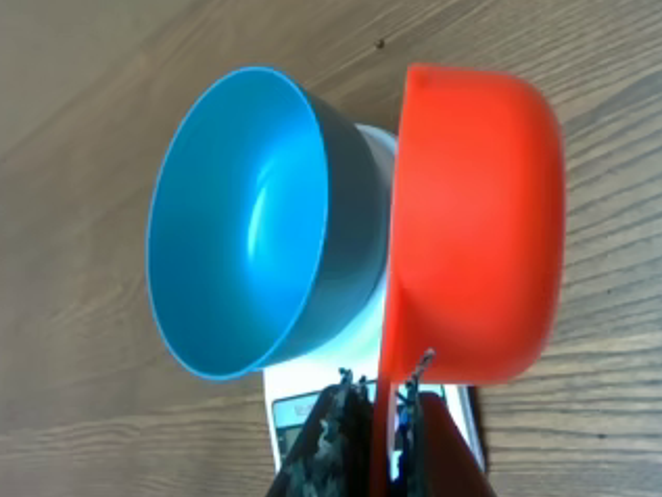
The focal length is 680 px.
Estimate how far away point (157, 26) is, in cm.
67.7
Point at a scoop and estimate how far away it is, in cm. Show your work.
Position in the image: (479, 176)
Edge pixels: (387, 306), (552, 320)
Size in pixels = sqrt((552 - 387)**2 + (320 - 306)**2) = 166 px
Actual size ~ 2.6 cm
Depth = focal length * actual size / size in pixels = 680 * 2.6 / 166 = 10.7 cm
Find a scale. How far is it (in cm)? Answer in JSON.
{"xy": [285, 399], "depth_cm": 42.4}
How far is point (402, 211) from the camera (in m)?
0.105
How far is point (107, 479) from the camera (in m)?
0.591
